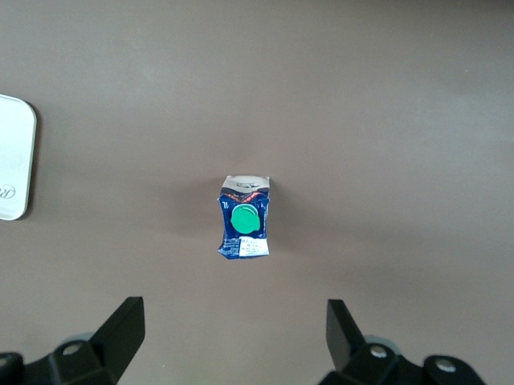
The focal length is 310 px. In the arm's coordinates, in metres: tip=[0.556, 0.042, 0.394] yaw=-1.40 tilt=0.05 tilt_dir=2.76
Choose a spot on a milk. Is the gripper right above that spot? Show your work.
Milk: pixel (245, 217)
Spot straight below the gripper: (252, 218)
Error right in the image ≈ -0.008 m
Error up in the image ≈ 0.000 m
Image right, in the arm's axes = (cos(yaw), sin(yaw)) = (cos(-1.40), sin(-1.40)) = (0.170, -0.985)
Image up, in the arm's axes = (-sin(yaw), cos(yaw)) = (0.985, 0.170)
Move = error right × image right + error up × image up = -0.008 × (0.170, -0.985) + 0.000 × (0.985, 0.170) = (-0.001, 0.008) m
New position = tip + move = (0.556, 0.042) + (-0.001, 0.008) = (0.555, 0.050) m
Distance to move = √((-0.001)² + 0.008²) = 0.008 m
Lined up (within 0.02 m)? 0.008 < 0.02, so yes
